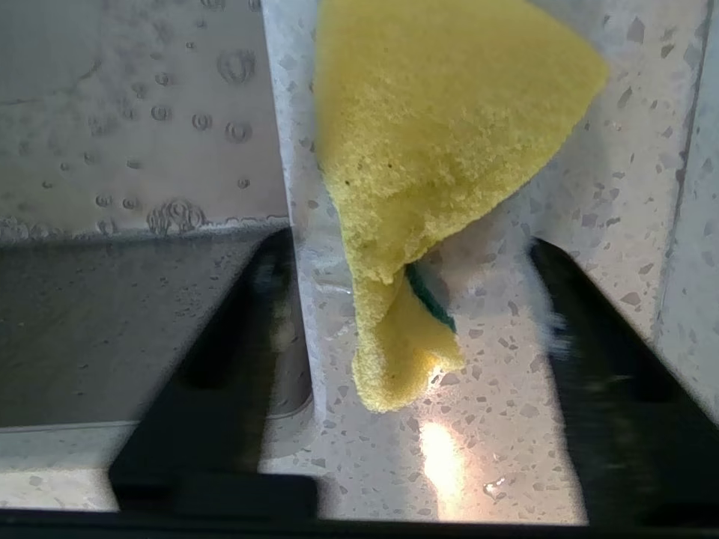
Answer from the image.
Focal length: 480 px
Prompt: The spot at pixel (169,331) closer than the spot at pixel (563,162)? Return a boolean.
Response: False

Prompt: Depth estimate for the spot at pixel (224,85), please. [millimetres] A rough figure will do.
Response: About 321mm.

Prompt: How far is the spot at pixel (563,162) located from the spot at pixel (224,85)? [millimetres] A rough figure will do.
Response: About 261mm.

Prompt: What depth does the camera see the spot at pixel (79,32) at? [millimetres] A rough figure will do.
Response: About 310mm.

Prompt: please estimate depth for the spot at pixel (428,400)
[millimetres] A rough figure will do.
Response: About 143mm.

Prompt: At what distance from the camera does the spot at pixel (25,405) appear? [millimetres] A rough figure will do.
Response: About 182mm.

